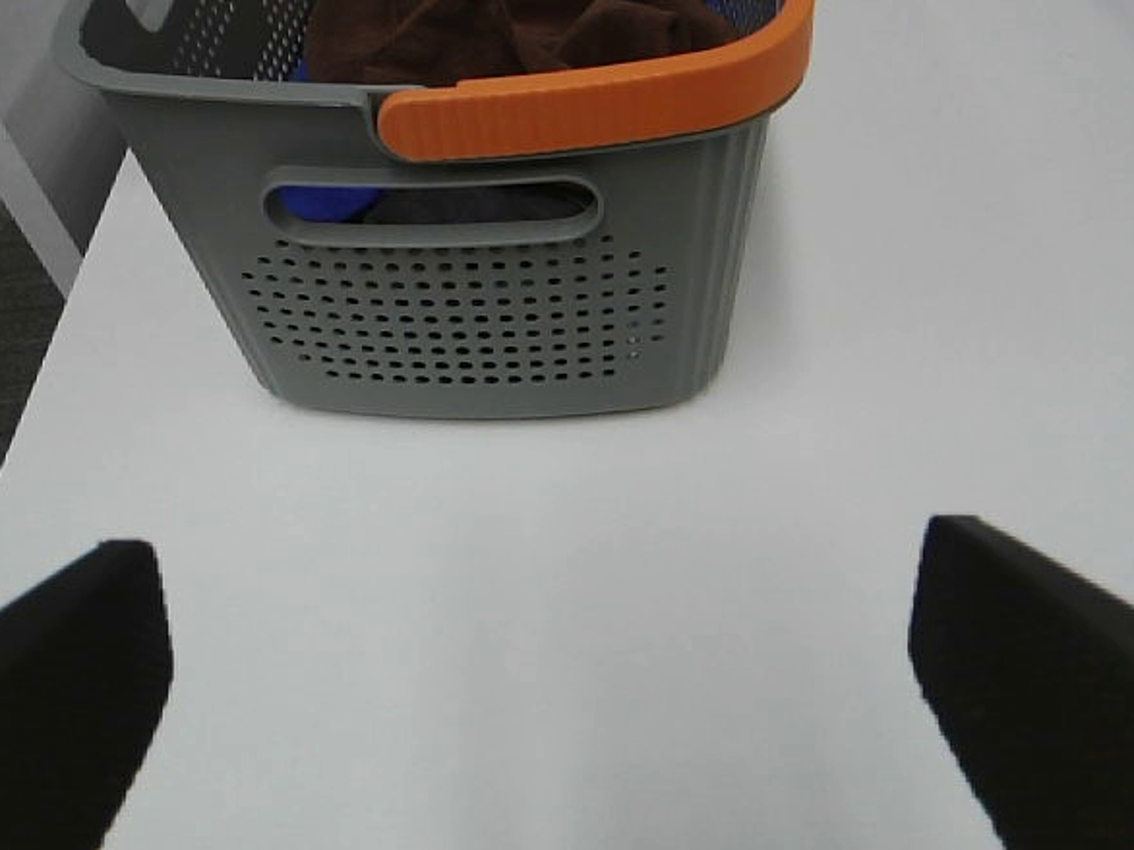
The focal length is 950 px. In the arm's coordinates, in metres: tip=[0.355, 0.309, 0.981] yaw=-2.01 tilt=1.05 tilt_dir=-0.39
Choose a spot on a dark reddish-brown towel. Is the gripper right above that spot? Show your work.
Dark reddish-brown towel: pixel (500, 22)
Spot straight below the gripper: below the picture
Offset right in the picture ≈ -0.025 m
Offset up in the picture ≈ 0.371 m
Picture right, in the arm's axes = (cos(yaw), sin(yaw)) = (cos(-2.01), sin(-2.01)) = (-0.425, -0.905)
Picture up, in the arm's axes = (-sin(yaw), cos(yaw)) = (0.905, -0.425)
Move = offset right × picture right + offset up × picture up = -0.025 × (-0.425, -0.905) + 0.371 × (0.905, -0.425) = (0.346, -0.135) m
Target = tip + move = (0.355, 0.309) + (0.346, -0.135) = (0.701, 0.174) m
Distance to move = √(0.346² + (-0.135)²) = 0.371 m
Lined up (within 0.02 m)? 0.371 ≥ 0.02, so no
